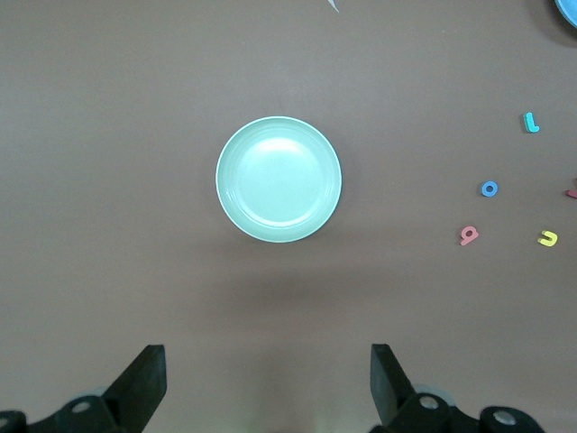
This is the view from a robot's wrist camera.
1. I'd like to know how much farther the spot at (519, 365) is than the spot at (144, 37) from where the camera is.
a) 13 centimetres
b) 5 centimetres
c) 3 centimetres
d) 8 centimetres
d)
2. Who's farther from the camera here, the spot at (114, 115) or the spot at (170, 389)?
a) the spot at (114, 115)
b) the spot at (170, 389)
b)
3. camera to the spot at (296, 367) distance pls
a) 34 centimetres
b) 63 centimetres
b)
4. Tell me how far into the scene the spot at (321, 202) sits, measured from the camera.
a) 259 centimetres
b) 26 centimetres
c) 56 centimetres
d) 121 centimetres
c)
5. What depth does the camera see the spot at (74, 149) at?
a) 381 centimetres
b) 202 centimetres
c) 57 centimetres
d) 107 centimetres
c)
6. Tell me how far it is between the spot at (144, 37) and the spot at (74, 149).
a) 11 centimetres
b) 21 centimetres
b)
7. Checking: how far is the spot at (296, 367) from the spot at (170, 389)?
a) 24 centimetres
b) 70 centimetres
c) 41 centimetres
a)
